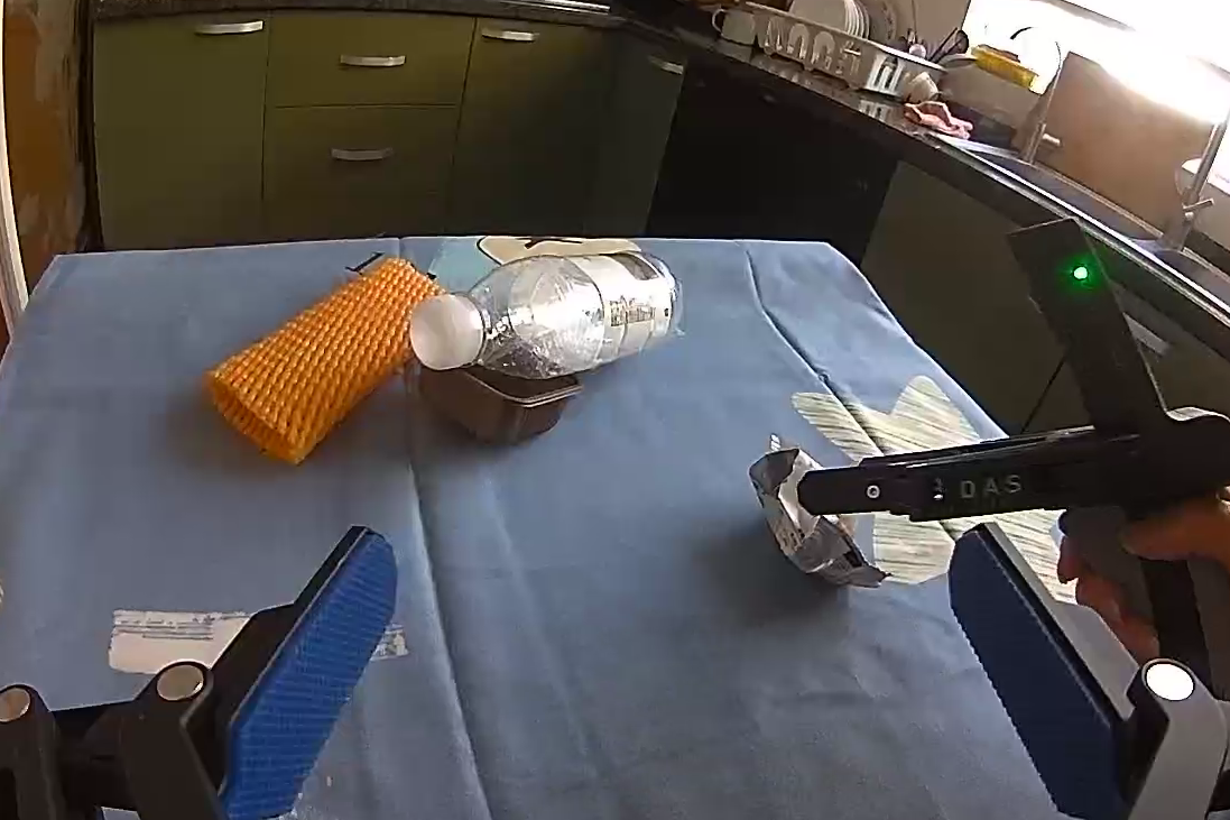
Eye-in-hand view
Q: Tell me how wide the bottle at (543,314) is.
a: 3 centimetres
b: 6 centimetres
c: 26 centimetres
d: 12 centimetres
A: b
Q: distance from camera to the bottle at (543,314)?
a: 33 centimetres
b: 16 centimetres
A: a
